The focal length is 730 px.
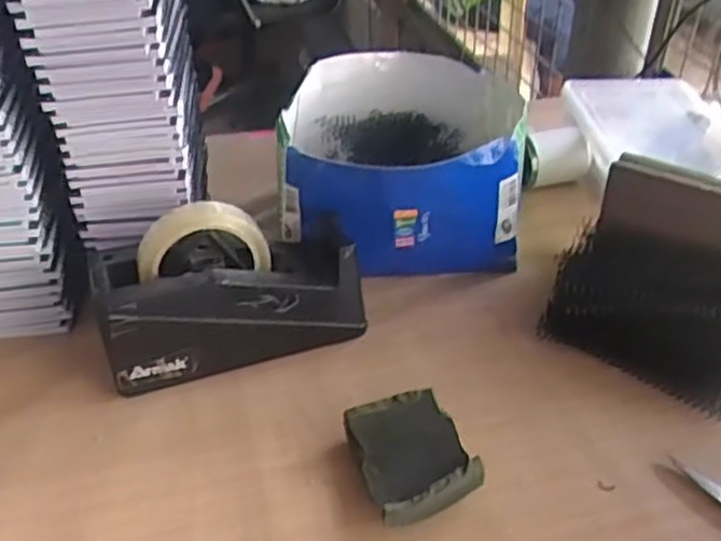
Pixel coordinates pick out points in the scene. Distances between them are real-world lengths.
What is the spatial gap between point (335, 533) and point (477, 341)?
223mm

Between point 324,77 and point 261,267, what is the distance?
28.5 centimetres

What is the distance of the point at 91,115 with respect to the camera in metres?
0.56

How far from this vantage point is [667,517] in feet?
1.66

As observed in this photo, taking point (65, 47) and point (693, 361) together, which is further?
point (693, 361)

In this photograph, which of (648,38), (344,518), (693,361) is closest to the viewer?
(344,518)

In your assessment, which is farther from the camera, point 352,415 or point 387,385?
point 387,385

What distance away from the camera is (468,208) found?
2.120 feet

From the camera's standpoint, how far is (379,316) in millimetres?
651

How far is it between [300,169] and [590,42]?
0.64 m

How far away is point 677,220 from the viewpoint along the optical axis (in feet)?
2.03

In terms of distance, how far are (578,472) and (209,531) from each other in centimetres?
26.0

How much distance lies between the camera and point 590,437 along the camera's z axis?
0.55 metres

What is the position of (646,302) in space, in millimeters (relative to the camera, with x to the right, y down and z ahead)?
(238, 26, 612)

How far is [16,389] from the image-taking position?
591 millimetres

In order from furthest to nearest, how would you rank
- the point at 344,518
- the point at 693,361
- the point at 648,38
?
the point at 648,38
the point at 693,361
the point at 344,518

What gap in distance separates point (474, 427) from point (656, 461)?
13.2 cm

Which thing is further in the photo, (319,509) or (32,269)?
(32,269)

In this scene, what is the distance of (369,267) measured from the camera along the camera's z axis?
0.67 metres

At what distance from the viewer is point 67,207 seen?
0.59 m

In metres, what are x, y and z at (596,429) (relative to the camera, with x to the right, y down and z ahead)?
(0.177, 0.119, 0.550)

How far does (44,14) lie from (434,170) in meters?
0.32

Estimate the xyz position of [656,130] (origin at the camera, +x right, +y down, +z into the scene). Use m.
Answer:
(0.376, -0.177, 0.932)
